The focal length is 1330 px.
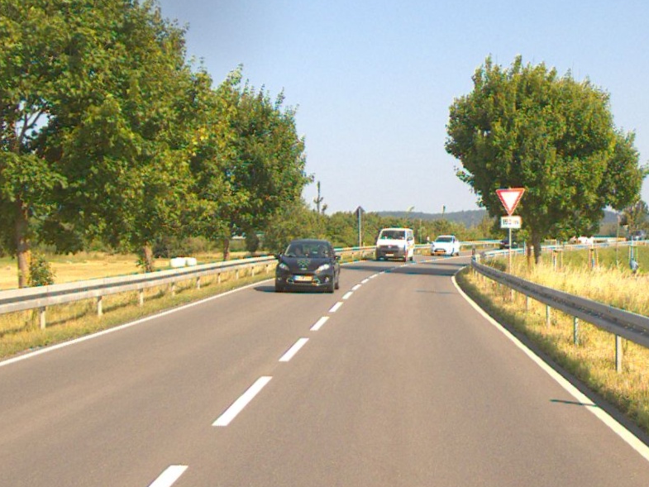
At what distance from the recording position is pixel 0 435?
10.5 metres

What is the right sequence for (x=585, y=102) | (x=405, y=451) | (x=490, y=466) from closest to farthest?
1. (x=490, y=466)
2. (x=405, y=451)
3. (x=585, y=102)

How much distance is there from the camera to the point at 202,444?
32.9 feet

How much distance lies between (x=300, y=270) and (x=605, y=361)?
22761 mm

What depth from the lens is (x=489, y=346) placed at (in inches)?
755

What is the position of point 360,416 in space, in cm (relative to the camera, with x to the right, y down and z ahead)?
(32, 144, 1172)

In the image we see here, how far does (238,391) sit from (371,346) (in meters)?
5.70

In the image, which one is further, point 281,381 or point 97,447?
point 281,381

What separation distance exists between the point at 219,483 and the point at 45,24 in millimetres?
21773

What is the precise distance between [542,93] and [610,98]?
347 centimetres

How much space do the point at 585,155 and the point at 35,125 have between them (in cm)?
3128

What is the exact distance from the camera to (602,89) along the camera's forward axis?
5811 centimetres

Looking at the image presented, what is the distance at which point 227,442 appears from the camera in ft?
33.3

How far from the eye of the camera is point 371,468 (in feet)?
29.3

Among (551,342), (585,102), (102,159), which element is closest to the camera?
(551,342)

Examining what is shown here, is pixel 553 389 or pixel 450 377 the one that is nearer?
pixel 553 389

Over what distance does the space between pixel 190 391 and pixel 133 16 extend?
65.1ft

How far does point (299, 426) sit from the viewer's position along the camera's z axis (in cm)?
1099

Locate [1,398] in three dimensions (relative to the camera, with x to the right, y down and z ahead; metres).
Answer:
(-3.03, 1.39, 12.86)

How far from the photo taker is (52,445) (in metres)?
10.0

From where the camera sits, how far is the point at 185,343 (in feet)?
63.1

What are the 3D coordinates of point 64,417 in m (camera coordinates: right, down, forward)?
(-2.21, 1.42, 11.62)

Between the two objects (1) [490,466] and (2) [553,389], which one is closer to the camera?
(1) [490,466]
